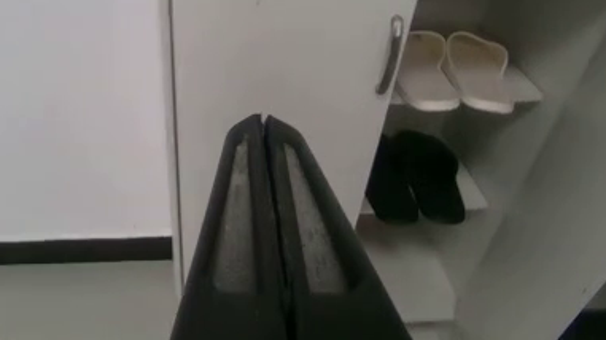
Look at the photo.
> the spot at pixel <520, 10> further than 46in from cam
Nope.
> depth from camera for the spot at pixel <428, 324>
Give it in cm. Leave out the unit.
109.9
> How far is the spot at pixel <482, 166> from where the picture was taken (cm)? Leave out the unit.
91.1
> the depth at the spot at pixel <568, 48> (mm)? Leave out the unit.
707
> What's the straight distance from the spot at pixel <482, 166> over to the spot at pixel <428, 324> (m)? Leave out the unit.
0.371
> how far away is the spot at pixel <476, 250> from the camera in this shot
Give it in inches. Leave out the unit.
37.5
